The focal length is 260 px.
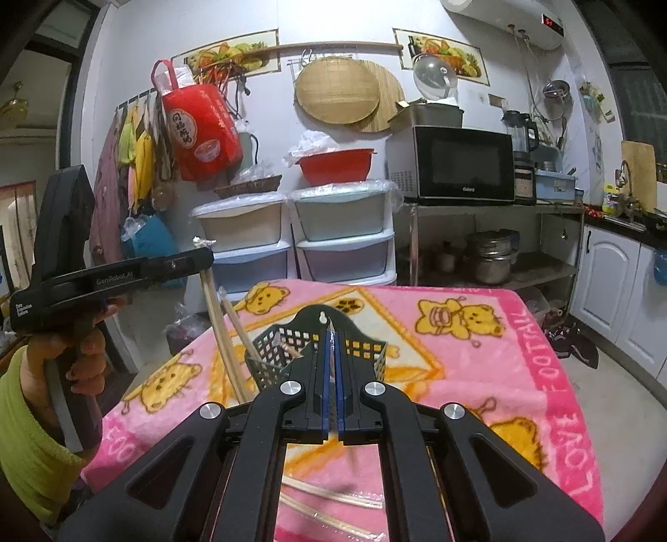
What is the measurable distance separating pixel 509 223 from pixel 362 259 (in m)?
1.059

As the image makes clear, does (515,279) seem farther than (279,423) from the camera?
Yes

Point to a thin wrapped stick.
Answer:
(331,353)

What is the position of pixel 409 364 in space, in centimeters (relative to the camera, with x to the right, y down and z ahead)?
(13.9, 15.9, 41.9)

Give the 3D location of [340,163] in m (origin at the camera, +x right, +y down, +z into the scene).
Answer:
(0.031, -0.366, 0.788)

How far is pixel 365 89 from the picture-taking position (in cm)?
93.6

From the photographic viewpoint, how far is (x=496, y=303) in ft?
1.848

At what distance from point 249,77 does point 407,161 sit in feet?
2.745

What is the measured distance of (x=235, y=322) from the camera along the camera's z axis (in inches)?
12.25

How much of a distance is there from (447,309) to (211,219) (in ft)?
2.586

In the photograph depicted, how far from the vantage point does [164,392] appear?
0.377 meters

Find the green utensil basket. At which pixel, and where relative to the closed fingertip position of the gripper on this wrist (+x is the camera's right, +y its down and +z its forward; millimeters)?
(355, 339), offset (30, 47, 191)

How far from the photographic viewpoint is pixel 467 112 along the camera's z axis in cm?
103.4

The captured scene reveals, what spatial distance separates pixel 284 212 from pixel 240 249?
0.205 meters

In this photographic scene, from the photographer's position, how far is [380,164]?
1.093 meters

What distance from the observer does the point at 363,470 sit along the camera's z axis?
0.242 m

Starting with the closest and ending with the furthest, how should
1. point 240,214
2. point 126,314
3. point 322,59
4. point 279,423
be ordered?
point 279,423, point 240,214, point 322,59, point 126,314

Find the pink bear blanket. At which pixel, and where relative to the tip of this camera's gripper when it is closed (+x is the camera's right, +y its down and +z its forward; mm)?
[478, 353], offset (276, 113, 277)

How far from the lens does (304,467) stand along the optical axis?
0.251 m

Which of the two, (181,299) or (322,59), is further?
(181,299)
